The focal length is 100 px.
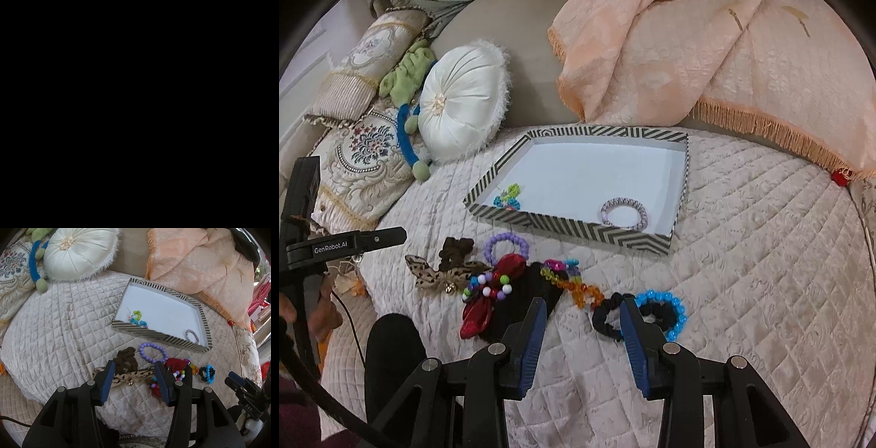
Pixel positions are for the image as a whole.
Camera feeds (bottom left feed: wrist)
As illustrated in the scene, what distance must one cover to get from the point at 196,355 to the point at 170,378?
27.4 cm

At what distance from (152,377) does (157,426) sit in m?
0.129

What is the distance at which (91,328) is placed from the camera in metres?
0.267

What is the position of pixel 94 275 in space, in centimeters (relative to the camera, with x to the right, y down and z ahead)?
(-17.9, -28.9, 39.1)

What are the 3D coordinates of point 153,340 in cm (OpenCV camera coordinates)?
(5.2, 0.3, 28.7)

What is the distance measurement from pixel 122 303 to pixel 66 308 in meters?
0.188

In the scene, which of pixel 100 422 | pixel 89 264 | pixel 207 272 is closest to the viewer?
pixel 100 422

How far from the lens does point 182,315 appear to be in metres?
0.367

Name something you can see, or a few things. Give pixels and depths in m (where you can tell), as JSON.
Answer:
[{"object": "brown scrunchie", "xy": [126, 361], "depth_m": 0.210}, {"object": "leopard bow", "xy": [132, 377], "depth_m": 0.205}, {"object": "silver-lilac bracelet", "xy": [192, 336]}, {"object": "purple bead bracelet", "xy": [153, 352]}, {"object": "black-and-blue scrunchie", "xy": [207, 373], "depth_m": 0.245}, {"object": "round white cushion", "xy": [78, 253]}]

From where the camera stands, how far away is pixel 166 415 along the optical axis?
0.193m

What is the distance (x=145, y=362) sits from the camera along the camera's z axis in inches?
9.81

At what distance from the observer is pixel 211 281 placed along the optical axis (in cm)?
34.2

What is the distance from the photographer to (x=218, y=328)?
1.337 feet

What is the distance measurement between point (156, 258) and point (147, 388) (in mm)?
472

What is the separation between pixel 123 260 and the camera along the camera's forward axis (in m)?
0.423

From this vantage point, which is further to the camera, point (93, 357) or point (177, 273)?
point (177, 273)

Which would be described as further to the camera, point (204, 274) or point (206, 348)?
point (204, 274)

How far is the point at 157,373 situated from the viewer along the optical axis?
102mm
